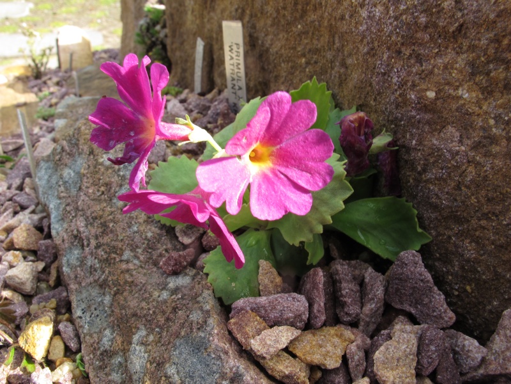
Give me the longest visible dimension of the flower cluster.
5.2 cm
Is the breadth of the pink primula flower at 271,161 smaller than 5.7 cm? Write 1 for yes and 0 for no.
1
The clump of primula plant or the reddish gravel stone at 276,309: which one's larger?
the clump of primula plant
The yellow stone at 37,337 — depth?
19.5 cm
